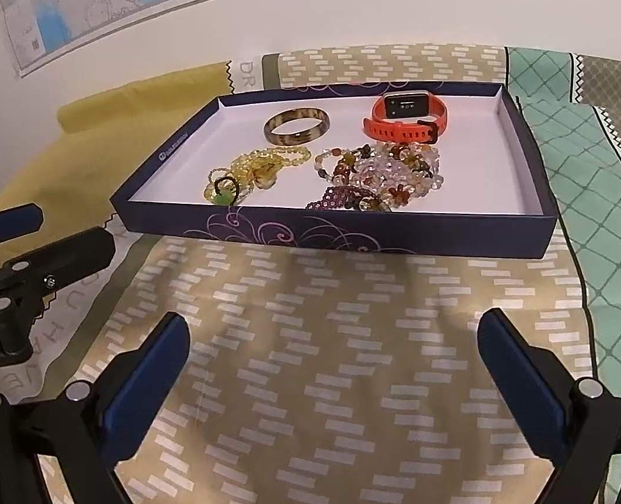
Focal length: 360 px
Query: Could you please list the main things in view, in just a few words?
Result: Tray, bangle, fitness band, beaded jewellery, patterned fabric
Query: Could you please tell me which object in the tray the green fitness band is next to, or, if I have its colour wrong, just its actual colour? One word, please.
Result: Orange
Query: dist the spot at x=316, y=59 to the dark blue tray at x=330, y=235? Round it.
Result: Roughly 28 cm in a straight line.
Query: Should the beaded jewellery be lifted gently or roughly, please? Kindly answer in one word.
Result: Gently
